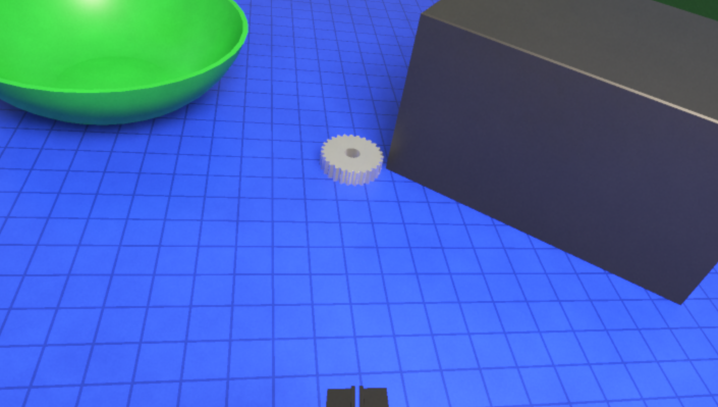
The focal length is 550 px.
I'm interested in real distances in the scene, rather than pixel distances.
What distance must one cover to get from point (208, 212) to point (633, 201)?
213mm

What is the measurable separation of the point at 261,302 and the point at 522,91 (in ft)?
0.520

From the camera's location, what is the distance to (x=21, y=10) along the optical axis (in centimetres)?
35.1

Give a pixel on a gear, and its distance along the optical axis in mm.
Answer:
[350, 160], 317 mm

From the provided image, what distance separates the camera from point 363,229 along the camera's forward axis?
0.957 feet

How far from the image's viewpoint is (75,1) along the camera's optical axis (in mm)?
373

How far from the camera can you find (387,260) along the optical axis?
0.277m

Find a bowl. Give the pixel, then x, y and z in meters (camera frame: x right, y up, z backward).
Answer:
(92,40), at (-0.183, 0.112, -0.376)

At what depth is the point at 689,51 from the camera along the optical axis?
0.918ft

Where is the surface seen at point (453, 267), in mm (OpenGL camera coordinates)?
(49, -33, -280)

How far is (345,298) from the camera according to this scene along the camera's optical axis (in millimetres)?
256

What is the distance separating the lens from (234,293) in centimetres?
24.9

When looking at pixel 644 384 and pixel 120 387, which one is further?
pixel 644 384

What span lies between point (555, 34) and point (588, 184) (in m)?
0.077

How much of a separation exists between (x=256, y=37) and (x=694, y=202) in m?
0.327

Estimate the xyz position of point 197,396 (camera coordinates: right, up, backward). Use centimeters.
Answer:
(-6.2, -7.4, -21.2)

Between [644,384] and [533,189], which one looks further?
[533,189]

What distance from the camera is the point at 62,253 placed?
0.252m

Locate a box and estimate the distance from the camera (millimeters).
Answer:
(598,120), 251 millimeters
